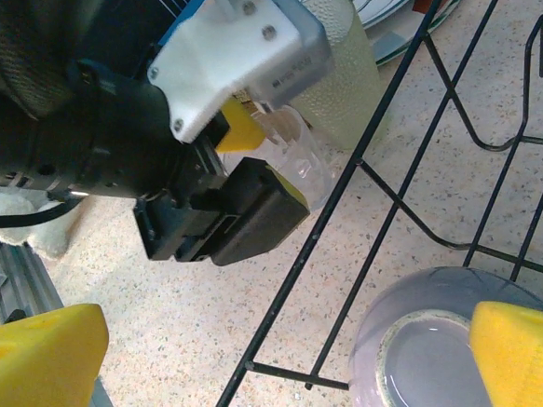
depth reading for the lavender bowl at (429,356) ... 5.9 inches
tool-frame planar fingertip move to the lavender bowl at (429,356) ... right by 2.4 inches, down by 2.2 inches
